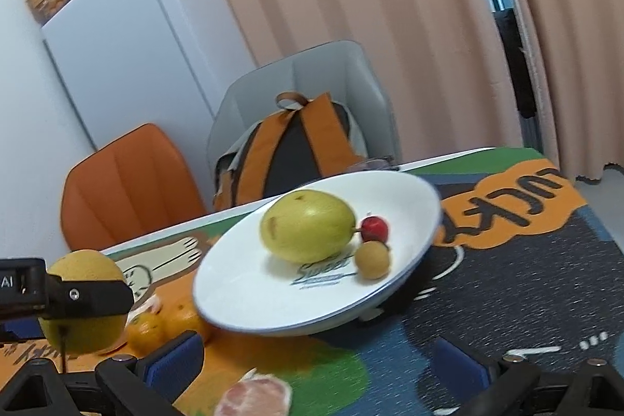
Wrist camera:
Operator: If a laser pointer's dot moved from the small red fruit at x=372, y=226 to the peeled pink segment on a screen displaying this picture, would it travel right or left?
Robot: Left.
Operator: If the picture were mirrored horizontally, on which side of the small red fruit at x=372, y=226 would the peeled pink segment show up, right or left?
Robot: Right.
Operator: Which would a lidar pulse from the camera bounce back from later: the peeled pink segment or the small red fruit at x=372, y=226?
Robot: The small red fruit.
